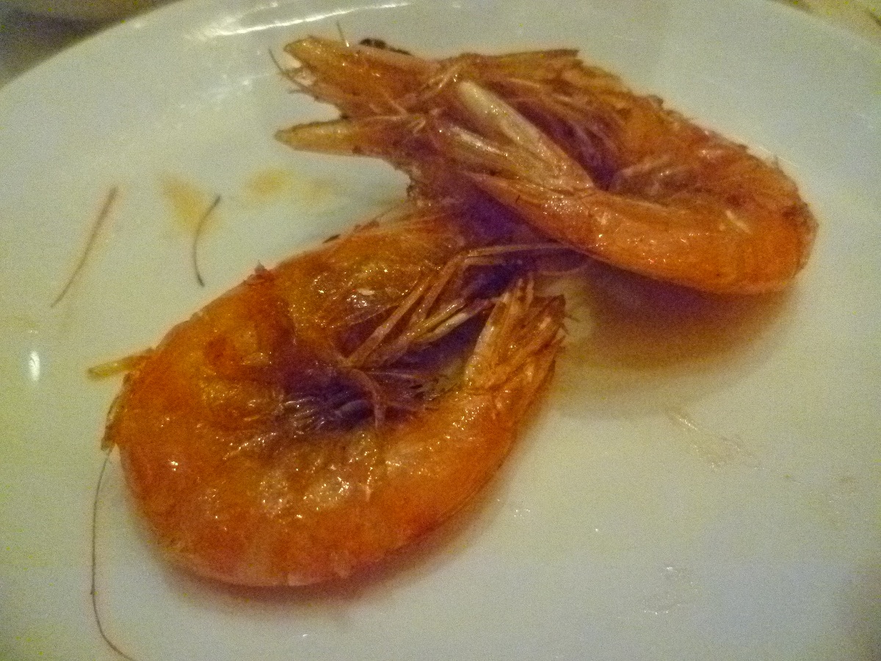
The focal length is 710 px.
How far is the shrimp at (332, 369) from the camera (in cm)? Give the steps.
Edges: (129, 482), (558, 250)
True size ≈ 10.0 cm
Size in the image = √((558 − 129)² + (482 − 250)²) = 488 px
Depth = focal length × true size ÷ size in the image = 710 × 10.0 ÷ 488 = 14.5 cm
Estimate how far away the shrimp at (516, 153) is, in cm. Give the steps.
Edges: (286, 44), (814, 241)
True size ≈ 13.7 cm
Size in the image = √((814 − 286)² + (241 − 44)²) = 564 px
Depth = focal length × true size ÷ size in the image = 710 × 13.7 ÷ 564 = 17.2 cm
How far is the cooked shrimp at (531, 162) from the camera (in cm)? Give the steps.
Edges: (288, 44), (812, 240)
True size ≈ 13.6 cm
Size in the image = √((812 − 288)² + (240 − 44)²) = 559 px
Depth = focal length × true size ÷ size in the image = 710 × 13.6 ÷ 559 = 17.3 cm
